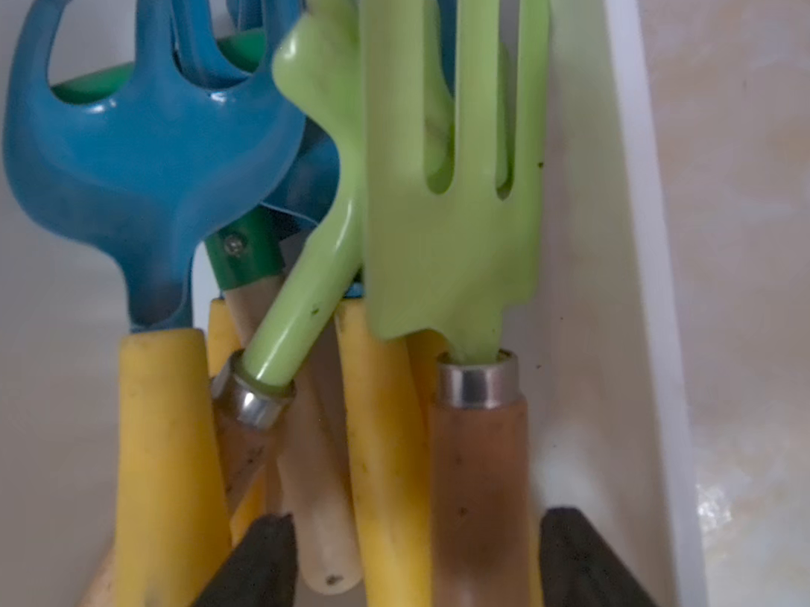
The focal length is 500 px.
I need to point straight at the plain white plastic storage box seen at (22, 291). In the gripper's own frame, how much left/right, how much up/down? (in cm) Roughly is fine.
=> 11 cm to the left; 2 cm up.
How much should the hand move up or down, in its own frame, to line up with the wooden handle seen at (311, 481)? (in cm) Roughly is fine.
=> 2 cm down.
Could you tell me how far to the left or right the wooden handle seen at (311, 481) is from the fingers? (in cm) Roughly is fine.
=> 3 cm to the left.
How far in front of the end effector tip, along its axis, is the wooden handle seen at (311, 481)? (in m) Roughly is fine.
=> 0.04 m.
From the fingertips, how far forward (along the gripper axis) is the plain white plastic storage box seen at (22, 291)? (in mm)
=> 55 mm.
